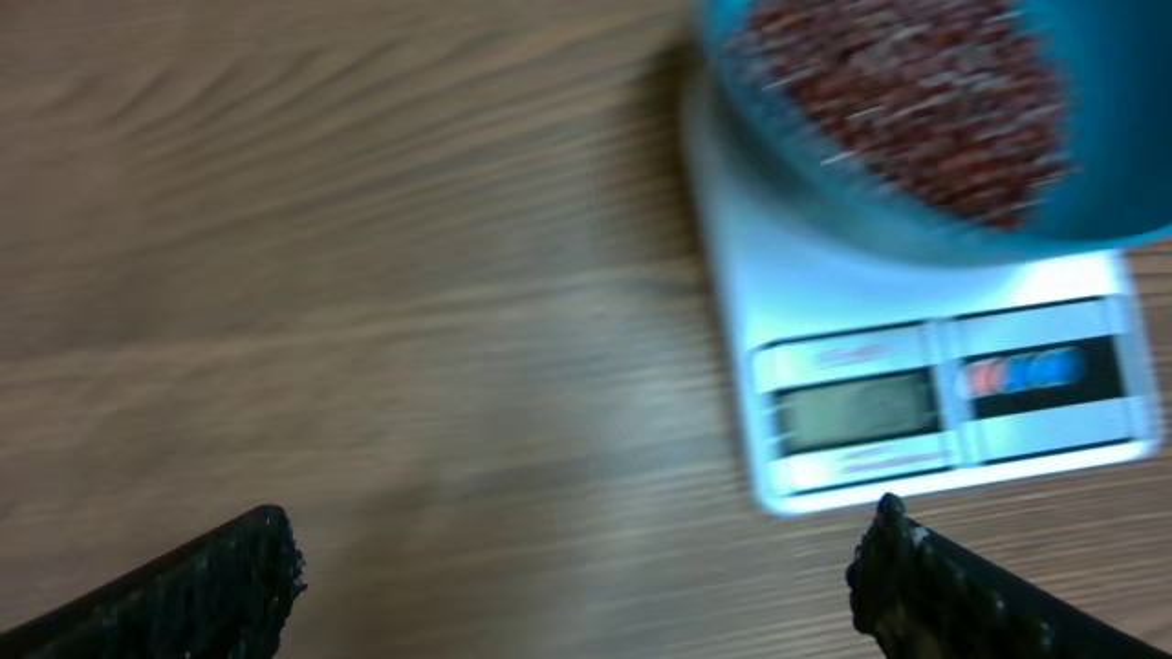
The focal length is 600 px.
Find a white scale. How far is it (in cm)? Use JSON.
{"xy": [938, 378], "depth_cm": 22.1}
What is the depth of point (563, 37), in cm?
26.9
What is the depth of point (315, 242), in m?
0.24
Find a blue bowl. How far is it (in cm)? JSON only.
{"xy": [1105, 211], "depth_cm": 17.7}
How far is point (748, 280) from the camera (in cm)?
22.4
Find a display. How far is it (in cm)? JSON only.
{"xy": [872, 409], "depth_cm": 21.9}
